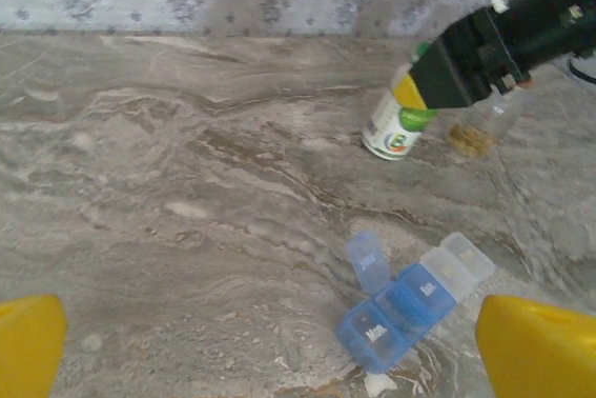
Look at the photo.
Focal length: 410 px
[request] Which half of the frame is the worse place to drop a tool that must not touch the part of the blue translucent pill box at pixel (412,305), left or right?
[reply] Right
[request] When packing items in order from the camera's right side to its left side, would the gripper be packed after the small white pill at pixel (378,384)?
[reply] Yes
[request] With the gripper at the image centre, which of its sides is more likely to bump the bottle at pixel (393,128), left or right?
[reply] Right
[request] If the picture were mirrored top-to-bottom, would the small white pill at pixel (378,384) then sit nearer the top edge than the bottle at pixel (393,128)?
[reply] Yes
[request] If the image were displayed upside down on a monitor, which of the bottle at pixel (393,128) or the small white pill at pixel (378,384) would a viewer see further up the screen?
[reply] The small white pill
